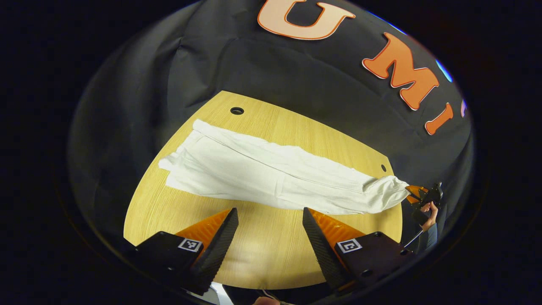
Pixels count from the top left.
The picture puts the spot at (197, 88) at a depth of 49.4 cm.
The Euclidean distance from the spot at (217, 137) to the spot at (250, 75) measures 35.6 cm.
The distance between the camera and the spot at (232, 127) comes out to 49.2 cm.
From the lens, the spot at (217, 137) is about 43.3 cm away.
